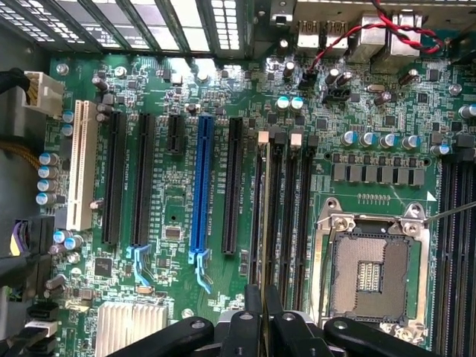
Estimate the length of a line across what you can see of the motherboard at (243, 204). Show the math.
True size ≈ 27.4 cm
Endpoints: (42, 206), (439, 203)
Size in the image = √((439 - 42)² + (206 - 203)²) = 397 px
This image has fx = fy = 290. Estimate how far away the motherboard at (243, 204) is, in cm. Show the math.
Distance = focal length · true size / size in the image = 290 · 27.4 / 397 = 20.0 cm
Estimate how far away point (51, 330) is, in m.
0.199
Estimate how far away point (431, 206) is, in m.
0.195
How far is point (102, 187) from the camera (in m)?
0.204
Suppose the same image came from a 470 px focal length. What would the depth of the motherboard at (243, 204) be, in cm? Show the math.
Distance = focal length · true size / size in the image = 470 · 27.4 / 397 = 32.4 cm
